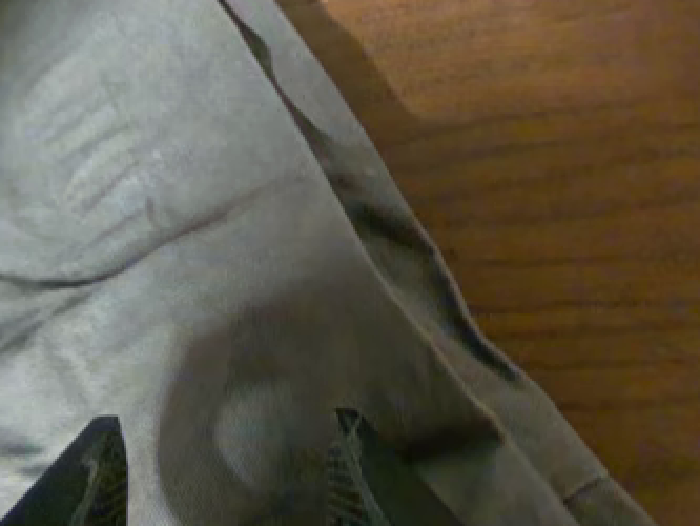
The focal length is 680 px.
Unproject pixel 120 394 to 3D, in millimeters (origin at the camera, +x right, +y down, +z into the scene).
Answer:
(-52, 30, 152)

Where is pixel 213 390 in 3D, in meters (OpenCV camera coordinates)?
(-0.030, 0.028, 0.150)

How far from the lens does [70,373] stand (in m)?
0.15

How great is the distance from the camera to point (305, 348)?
5.86 inches

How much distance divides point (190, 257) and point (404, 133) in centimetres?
5.6

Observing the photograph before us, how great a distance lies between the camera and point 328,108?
0.502 feet

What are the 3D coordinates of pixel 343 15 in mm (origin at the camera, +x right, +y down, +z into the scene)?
(-2, -58, 160)

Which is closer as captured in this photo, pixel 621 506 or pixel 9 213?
pixel 621 506

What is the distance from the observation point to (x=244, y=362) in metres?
0.15

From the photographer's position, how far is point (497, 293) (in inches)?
5.87

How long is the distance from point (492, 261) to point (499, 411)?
1.18 inches

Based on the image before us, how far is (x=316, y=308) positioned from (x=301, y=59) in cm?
5.7

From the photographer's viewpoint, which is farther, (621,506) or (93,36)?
(93,36)

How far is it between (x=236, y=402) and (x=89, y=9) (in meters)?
0.10

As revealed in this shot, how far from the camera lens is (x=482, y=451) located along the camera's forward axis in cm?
14.2

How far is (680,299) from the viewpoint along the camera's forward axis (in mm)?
145

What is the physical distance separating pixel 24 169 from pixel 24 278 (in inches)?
1.12

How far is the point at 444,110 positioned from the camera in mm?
155

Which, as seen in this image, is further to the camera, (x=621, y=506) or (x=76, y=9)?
(x=76, y=9)

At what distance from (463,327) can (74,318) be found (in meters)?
0.09

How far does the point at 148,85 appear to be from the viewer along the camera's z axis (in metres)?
0.16
